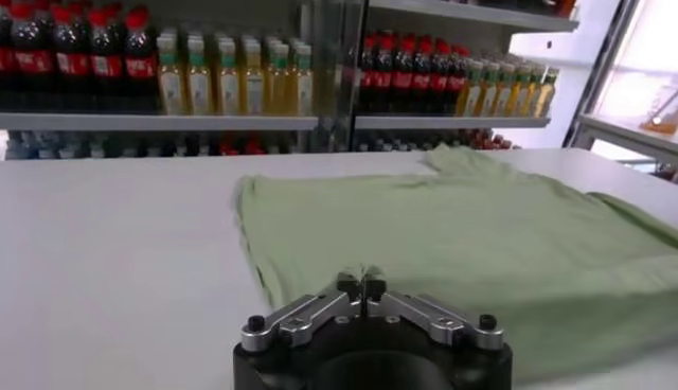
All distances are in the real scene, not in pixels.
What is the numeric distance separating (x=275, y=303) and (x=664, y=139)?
4.318ft

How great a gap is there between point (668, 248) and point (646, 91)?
2545 millimetres

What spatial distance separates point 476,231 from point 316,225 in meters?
0.194

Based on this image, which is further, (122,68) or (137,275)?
(122,68)

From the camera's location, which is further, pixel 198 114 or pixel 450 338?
pixel 198 114

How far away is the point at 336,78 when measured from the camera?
3.165 ft

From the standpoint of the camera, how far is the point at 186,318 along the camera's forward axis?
27.4cm

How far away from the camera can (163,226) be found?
1.230 feet

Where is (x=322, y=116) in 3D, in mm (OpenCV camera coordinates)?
(-49, -252, 1042)

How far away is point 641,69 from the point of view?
2169 mm

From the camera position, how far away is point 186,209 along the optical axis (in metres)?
0.410

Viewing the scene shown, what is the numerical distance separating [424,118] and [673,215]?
75.8 centimetres

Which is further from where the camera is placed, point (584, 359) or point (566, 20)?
point (566, 20)

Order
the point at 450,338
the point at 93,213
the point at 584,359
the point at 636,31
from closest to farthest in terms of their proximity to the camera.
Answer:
1. the point at 450,338
2. the point at 584,359
3. the point at 93,213
4. the point at 636,31

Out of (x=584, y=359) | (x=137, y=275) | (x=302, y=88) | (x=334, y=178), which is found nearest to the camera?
(x=584, y=359)

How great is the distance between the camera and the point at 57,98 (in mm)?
844

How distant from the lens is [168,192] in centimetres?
43.8

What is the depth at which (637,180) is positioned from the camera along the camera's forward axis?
0.670 meters

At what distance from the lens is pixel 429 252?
378 mm

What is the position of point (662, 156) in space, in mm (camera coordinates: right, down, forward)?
(986, -135, 1056)

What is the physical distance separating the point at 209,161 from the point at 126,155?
671mm

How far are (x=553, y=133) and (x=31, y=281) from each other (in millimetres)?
2454

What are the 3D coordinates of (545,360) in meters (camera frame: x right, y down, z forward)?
(0.151, 0.117, 0.253)
